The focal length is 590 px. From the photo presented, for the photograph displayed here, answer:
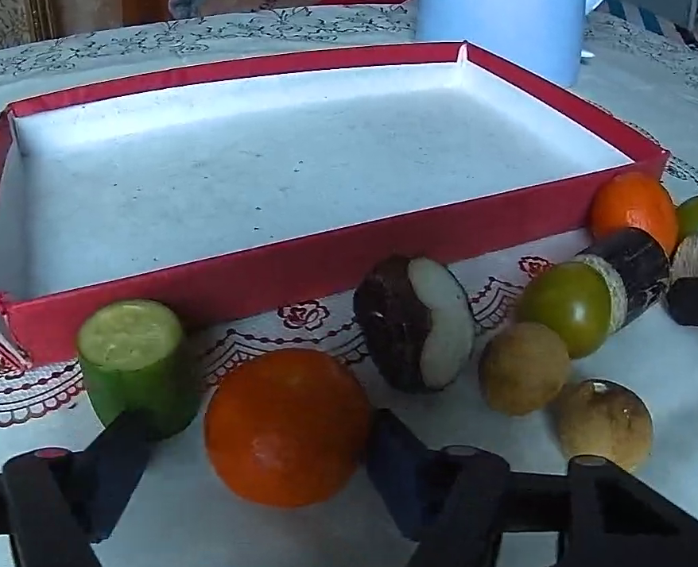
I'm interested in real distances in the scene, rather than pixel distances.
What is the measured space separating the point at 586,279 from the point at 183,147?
0.226m

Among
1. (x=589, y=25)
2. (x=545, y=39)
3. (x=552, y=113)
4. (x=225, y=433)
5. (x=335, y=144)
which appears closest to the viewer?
(x=225, y=433)

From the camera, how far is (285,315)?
0.214 metres

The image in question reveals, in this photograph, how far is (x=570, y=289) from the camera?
19.1 cm

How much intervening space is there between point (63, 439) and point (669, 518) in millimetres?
160

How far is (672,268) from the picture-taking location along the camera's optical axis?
0.761 ft

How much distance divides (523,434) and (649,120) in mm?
353

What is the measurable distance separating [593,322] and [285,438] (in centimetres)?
11.5

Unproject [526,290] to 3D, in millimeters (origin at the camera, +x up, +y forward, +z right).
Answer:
(-2, 203, 62)

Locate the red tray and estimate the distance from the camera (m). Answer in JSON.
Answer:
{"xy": [540, 209], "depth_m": 0.246}

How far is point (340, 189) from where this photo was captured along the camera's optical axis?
0.943ft

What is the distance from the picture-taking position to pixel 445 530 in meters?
0.078

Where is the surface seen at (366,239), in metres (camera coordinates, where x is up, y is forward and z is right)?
(0.015, 0.209, 0.006)

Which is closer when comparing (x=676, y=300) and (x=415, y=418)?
(x=415, y=418)

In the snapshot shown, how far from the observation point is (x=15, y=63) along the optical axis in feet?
1.583

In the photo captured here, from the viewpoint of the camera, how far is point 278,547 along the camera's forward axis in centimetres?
14.1

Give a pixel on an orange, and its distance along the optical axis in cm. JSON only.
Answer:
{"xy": [286, 428], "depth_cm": 13.2}

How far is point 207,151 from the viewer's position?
314mm
